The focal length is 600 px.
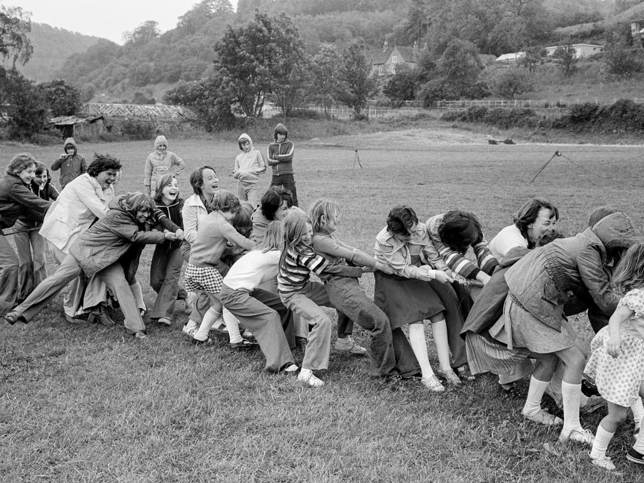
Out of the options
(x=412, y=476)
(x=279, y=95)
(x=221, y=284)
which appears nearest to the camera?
(x=412, y=476)

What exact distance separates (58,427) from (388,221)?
3.06 meters

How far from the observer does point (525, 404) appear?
15.4 feet

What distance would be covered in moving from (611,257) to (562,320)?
575 millimetres

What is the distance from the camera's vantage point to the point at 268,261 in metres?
5.81

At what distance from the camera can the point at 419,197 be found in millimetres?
17380

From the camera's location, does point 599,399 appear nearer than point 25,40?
Yes

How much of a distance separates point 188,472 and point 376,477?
1221mm

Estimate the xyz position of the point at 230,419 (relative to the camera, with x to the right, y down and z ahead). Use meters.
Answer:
(-0.70, 1.37, 4.57)

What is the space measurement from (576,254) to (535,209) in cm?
116

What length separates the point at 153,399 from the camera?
4881 mm

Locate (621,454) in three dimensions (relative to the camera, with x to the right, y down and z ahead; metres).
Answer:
(2.08, 1.48, 4.14)

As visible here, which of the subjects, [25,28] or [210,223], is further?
[25,28]

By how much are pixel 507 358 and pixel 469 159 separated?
2800 centimetres

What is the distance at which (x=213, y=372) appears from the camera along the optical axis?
18.1ft

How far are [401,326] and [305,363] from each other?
0.92 meters

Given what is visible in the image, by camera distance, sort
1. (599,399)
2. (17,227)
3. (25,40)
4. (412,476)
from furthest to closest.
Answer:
(25,40) > (17,227) > (599,399) > (412,476)

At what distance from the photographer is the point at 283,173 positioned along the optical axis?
46.9 feet

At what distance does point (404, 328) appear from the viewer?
6.60 meters

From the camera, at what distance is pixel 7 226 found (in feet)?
24.3

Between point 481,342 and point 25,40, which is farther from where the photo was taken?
point 25,40

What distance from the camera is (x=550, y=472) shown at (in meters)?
3.94

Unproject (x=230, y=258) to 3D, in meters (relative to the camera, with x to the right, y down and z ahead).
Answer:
(-1.07, 0.20, 6.95)
